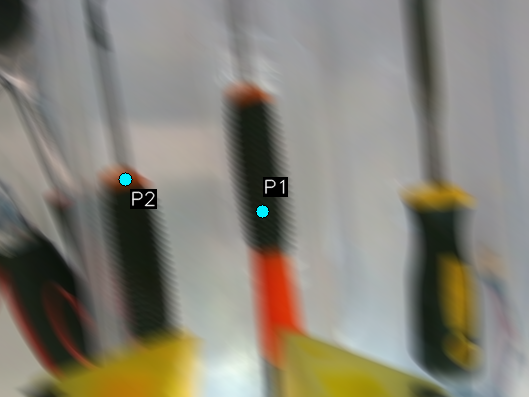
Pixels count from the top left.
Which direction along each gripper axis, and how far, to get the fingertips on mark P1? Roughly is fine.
Right by 0 inches / up by 1 inch / forward by 1 inch

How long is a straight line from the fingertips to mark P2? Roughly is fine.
2 inches

